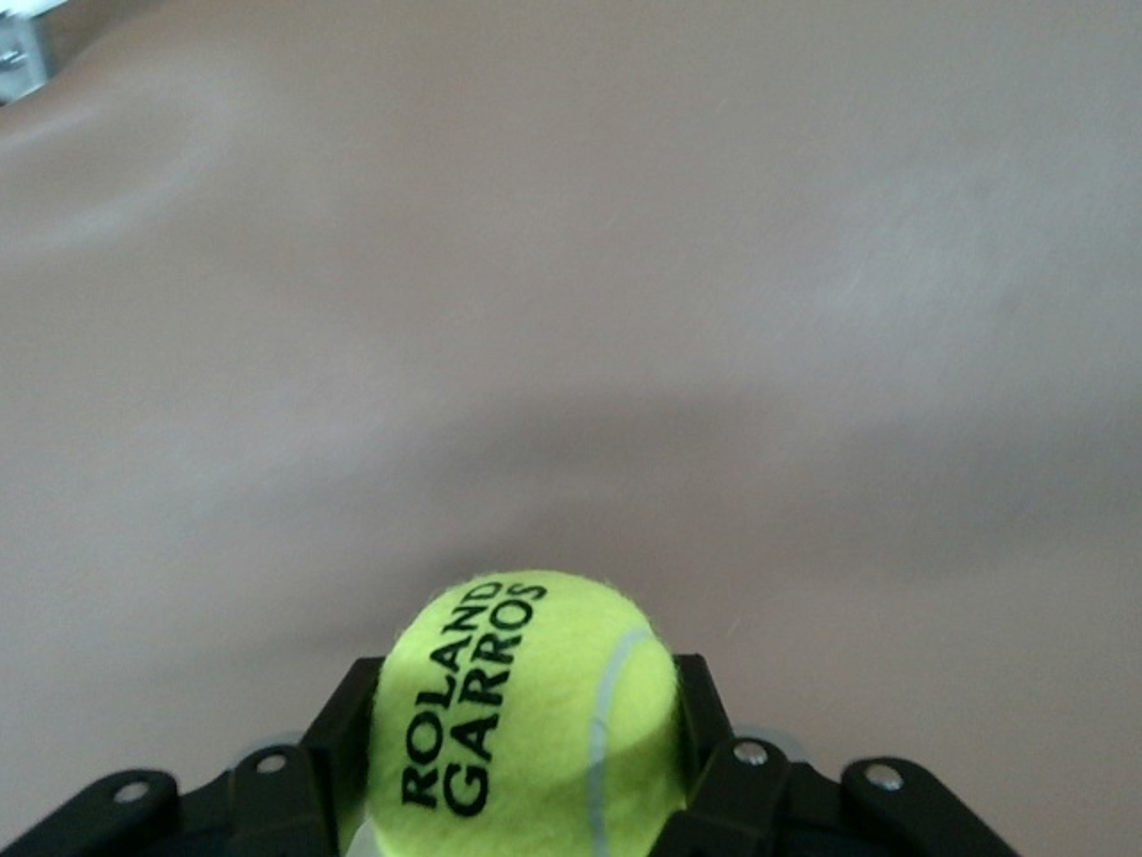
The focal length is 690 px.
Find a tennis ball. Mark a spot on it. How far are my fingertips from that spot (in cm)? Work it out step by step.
Where the fingertips would meet: at (529, 682), depth ≈ 16.4 cm
Tennis ball: at (525, 740), depth ≈ 11.2 cm
Forward = object depth - fingertip depth = 11.2 - 16.4 = -5.2 cm
Right of the fingertips ≈ 0.3 cm
Down from the fingertips ≈ -0.9 cm
Total distance = √(forward² + right² + down²) = √((-5.2)² + 0.3² + (-0.9)²) = 5.3 cm
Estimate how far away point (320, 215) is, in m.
0.33
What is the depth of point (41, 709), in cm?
39.3
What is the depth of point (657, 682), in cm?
12.5
